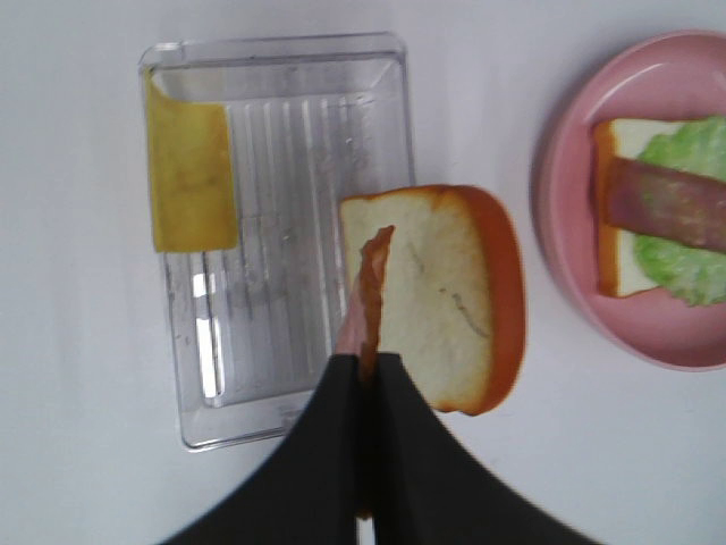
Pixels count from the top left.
How much distance separates the camera from pixel [175, 181] (inches)? Reply in plain English.

Along the camera's viewing axis, pixel [175, 181] is 11.2 inches out.

Between pixel [385, 455] and pixel [199, 107], what's closest to the camera? Reply in plain English.

For pixel [385, 455] versus pixel [199, 107], closer to the camera is pixel [385, 455].

What's the camera's distance to pixel [168, 56] (inches)? Reply in plain English.

Pixel [168, 56] sits 11.5 inches from the camera.

